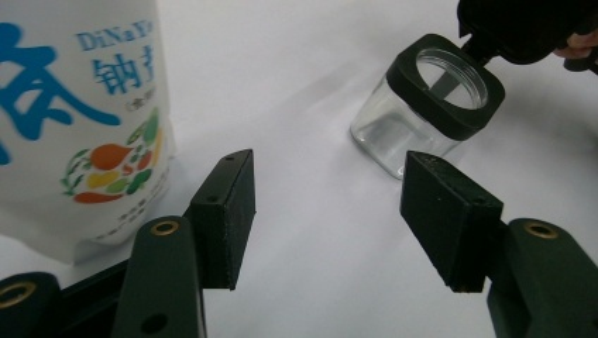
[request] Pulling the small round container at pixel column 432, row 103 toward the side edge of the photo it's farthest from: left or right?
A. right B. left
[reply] B
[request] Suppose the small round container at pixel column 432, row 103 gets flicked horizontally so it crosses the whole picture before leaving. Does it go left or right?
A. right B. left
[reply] B
